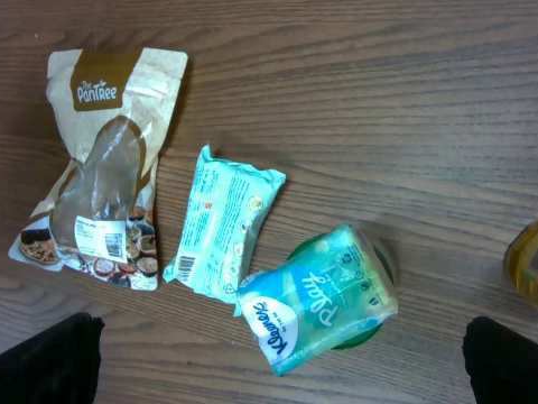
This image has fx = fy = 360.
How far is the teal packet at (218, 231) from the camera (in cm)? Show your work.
True size ≈ 11.6 cm
Opposite edges: (196, 292), (243, 164)
Size in pixels = sqrt((243 - 196)^2 + (292 - 164)^2) = 136 px
Depth = focal length * true size / size in pixels = 360 * 11.6 / 136 = 30.7 cm
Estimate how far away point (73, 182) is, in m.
0.345
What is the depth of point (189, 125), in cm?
34.3
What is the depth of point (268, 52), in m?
0.322
